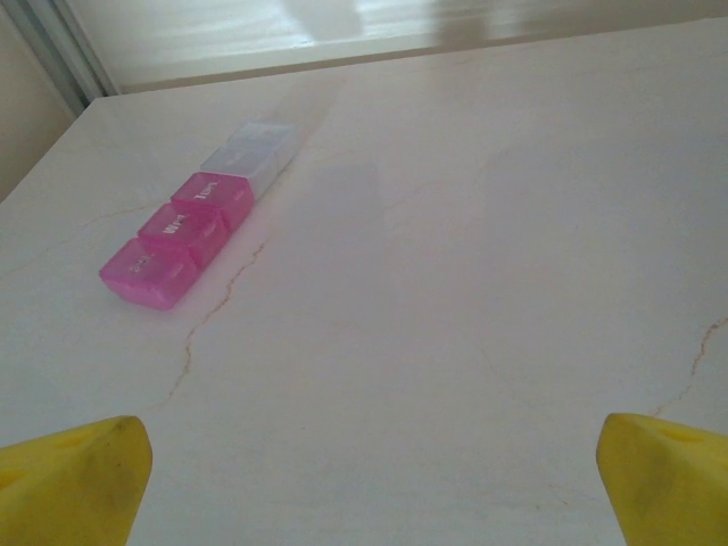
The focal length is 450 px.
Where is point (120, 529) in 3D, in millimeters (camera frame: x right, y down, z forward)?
(-47, 50, 85)

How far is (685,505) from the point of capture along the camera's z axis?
0.07 meters

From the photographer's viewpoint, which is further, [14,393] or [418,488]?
[14,393]

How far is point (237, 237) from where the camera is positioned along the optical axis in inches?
10.12

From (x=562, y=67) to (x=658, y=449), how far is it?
33.8 centimetres

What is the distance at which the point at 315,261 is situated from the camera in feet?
0.77

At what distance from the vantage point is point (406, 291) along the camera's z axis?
21.3 centimetres

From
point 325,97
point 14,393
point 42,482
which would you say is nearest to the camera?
point 42,482

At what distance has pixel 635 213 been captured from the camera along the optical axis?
0.23m

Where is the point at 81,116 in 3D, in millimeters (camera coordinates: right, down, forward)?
(-257, -141, 402)

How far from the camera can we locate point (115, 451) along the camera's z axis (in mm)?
84

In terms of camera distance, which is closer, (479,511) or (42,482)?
(42,482)

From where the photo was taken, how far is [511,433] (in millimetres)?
161

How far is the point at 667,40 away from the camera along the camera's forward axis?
34.4cm

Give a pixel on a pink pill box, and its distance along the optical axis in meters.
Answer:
(195,228), 0.239 meters

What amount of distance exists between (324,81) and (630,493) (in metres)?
0.37

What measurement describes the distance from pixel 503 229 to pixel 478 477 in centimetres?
12.6

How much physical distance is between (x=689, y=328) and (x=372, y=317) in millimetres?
131
